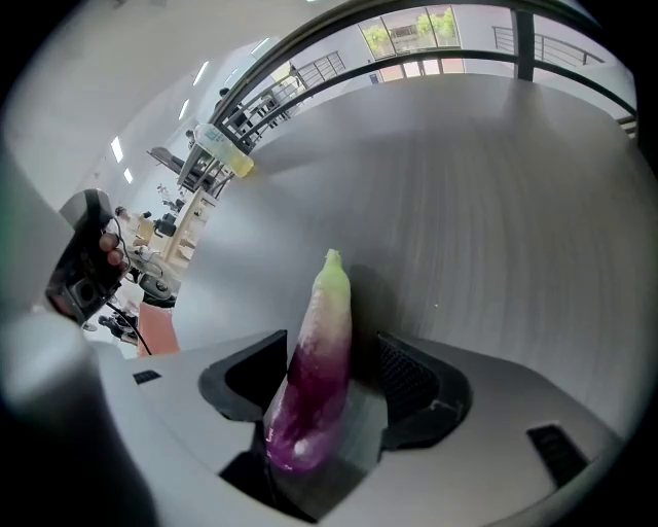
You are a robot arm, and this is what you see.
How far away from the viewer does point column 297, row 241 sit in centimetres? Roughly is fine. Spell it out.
seventeen centimetres
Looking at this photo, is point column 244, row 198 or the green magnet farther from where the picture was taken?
no green magnet visible
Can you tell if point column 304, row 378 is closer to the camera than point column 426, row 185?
yes
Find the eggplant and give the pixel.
column 313, row 372
